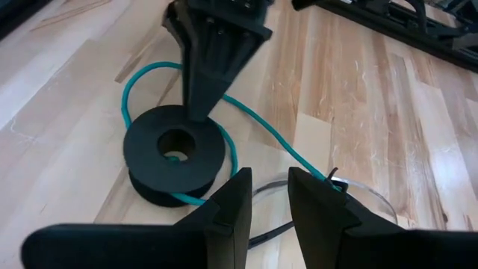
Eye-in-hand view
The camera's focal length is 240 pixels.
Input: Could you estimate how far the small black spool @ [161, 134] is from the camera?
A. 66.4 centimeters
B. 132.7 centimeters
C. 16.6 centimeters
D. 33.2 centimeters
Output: C
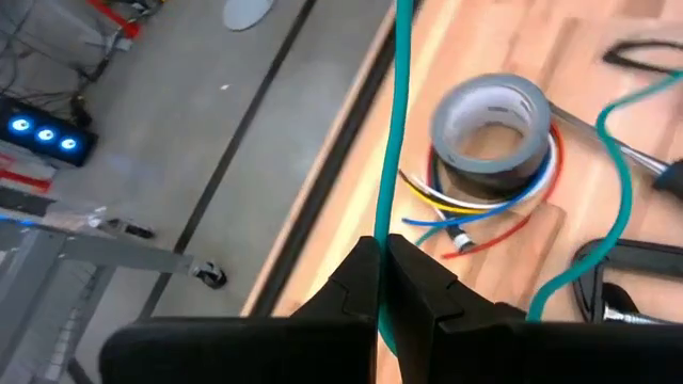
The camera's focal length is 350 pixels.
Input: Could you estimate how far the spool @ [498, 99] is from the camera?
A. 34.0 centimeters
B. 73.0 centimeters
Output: A
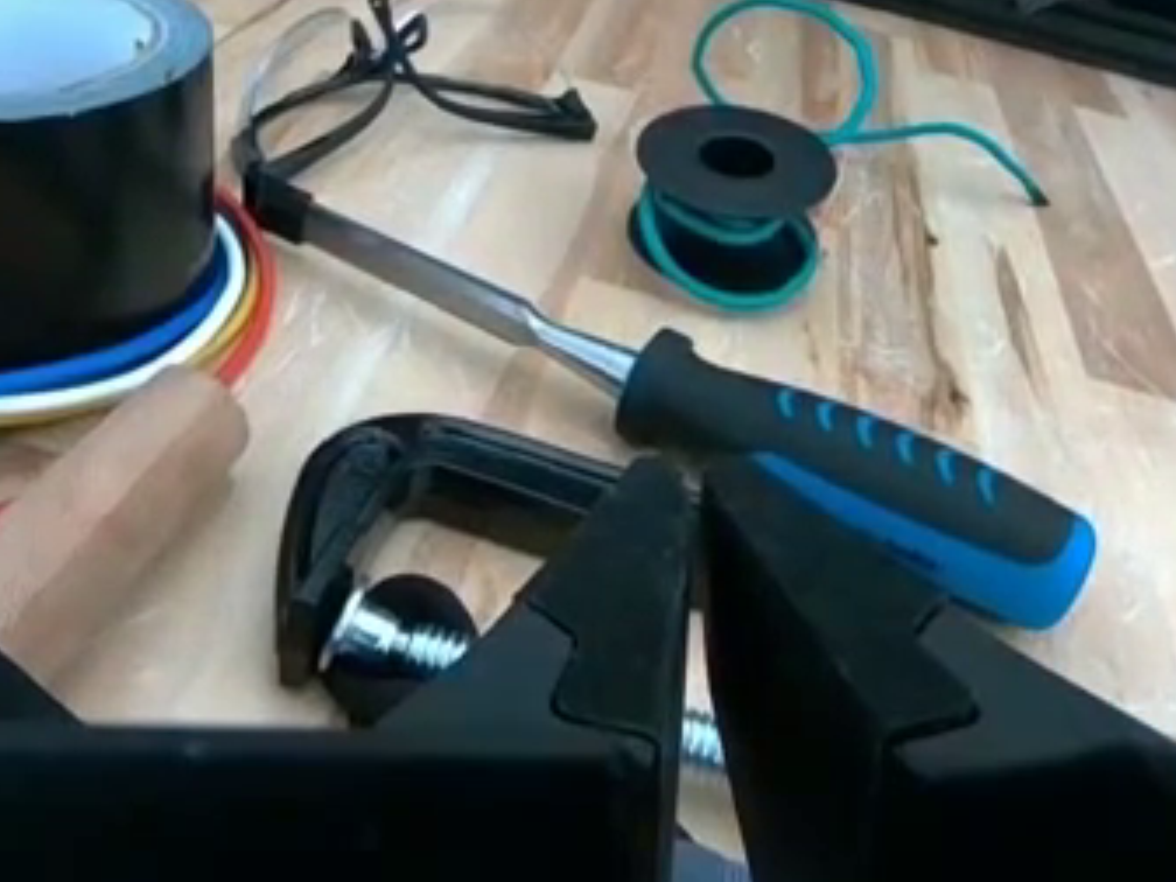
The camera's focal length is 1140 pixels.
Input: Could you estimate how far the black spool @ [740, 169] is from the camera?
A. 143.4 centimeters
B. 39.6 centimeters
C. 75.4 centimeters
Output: B
